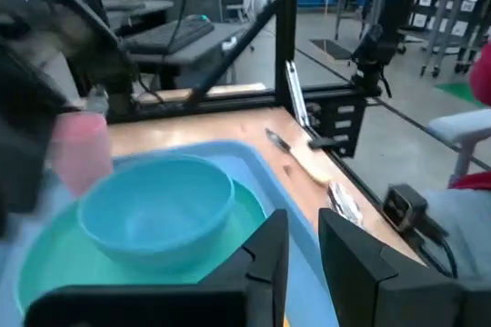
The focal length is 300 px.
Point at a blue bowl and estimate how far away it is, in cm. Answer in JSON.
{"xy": [154, 212], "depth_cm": 35.1}
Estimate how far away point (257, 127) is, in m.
0.633
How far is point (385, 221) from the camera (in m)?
0.403
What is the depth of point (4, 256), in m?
0.326
